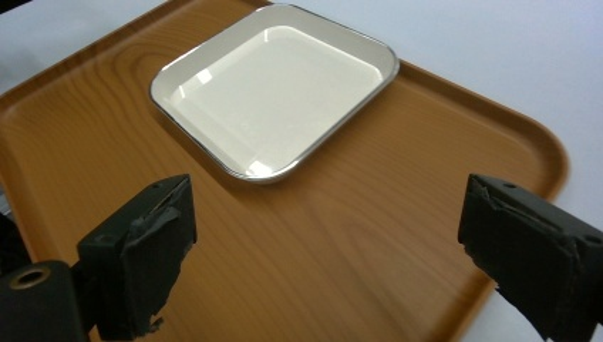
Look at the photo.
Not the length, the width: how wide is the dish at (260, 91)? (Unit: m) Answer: Roughly 0.151 meters.
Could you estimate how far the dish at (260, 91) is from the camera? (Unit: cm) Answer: It's about 24.7 centimeters away.
